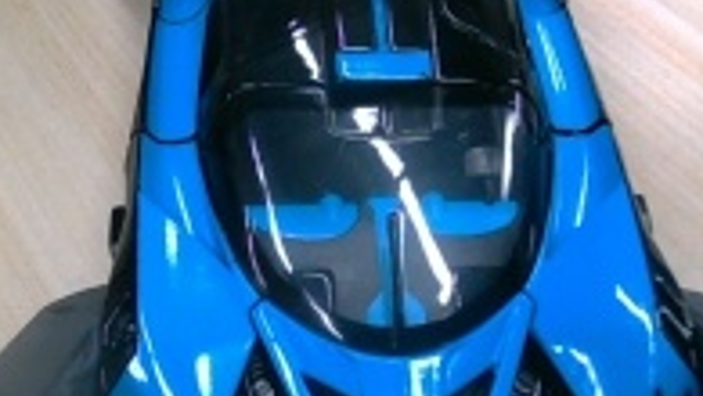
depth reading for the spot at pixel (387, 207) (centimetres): 7.7
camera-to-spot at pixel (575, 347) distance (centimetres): 7.5
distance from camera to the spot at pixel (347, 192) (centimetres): 7.7
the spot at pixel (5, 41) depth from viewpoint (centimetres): 14.8
